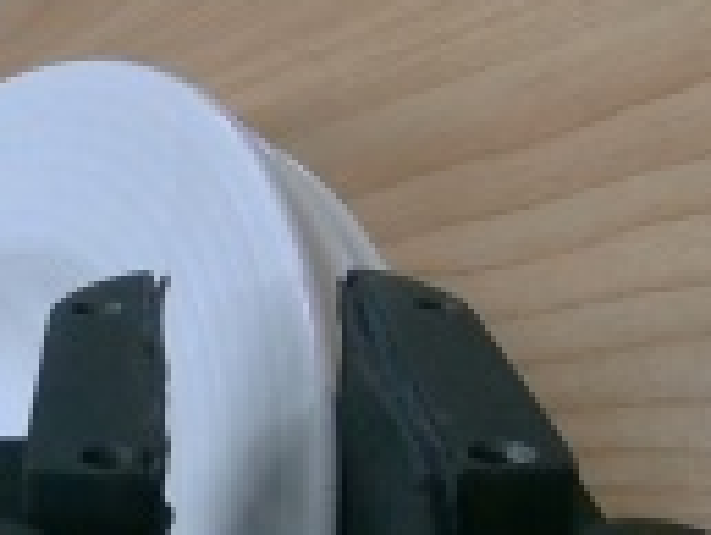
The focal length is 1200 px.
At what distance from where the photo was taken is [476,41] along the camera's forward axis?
0.216m

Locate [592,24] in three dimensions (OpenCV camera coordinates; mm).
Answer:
(36, -38, 200)

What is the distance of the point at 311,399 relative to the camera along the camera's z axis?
0.313 feet

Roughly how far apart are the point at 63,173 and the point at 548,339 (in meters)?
0.075

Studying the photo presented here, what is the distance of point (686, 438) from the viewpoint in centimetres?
15.3

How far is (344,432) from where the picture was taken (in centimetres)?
9.4

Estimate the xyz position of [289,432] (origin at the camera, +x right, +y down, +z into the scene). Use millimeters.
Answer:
(-6, 13, 96)

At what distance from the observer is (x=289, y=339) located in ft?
0.326

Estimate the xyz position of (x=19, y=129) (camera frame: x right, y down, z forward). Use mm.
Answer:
(-55, -23, 190)

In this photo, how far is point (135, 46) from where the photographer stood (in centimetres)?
29.7

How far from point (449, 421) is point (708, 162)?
10.2cm

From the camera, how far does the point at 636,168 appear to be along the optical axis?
179 mm

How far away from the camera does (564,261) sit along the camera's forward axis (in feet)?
0.585

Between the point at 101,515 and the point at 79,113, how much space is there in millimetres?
115

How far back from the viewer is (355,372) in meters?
0.093
